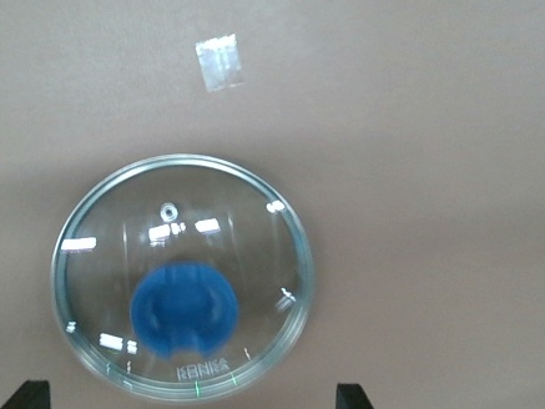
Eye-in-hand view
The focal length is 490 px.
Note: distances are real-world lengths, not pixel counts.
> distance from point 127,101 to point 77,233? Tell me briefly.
90 millimetres
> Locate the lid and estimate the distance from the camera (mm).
181,276, 263 millimetres
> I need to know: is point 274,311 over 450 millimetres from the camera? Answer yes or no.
No
